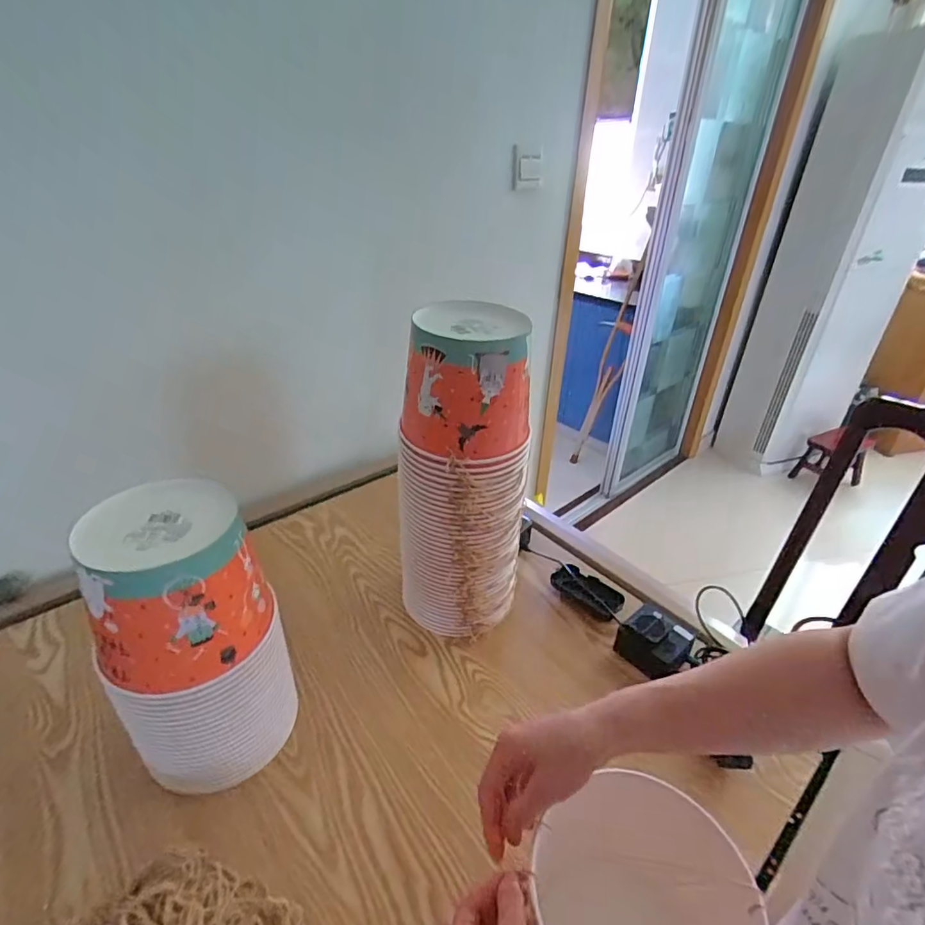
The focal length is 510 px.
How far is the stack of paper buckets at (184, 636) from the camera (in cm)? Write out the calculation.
Edge pixels: (150, 483), (218, 792)
True size: about 31.8 cm
Size in pixels = sqrt((218 - 150)^2 + (792 - 483)^2) = 316 px
Distance from the camera = focal length * true size / size in pixels = 510 * 31.8 / 316 = 51.3 cm
